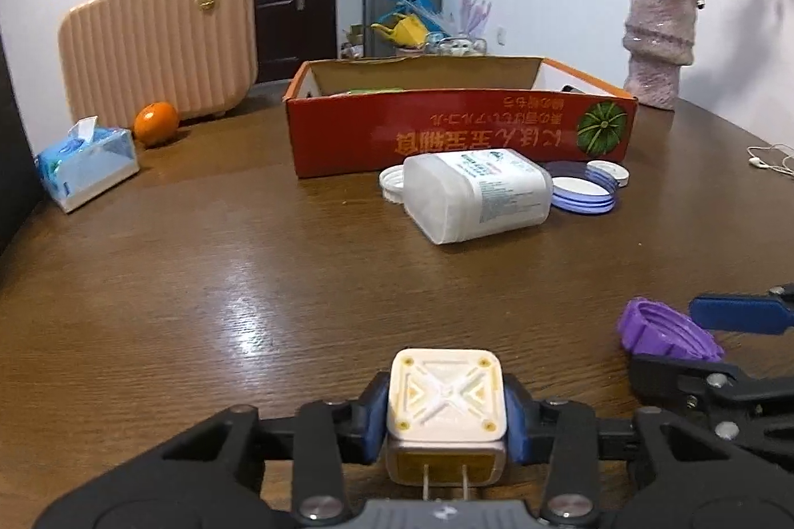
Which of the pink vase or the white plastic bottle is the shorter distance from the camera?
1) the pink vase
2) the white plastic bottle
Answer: 2) the white plastic bottle
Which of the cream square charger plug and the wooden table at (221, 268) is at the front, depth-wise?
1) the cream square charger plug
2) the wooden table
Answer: 1) the cream square charger plug
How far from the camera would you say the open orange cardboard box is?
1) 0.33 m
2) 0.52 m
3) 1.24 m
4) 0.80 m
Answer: 1) 0.33 m
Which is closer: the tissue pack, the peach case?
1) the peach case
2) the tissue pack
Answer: 2) the tissue pack
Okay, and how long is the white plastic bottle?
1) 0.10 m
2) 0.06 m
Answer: 1) 0.10 m
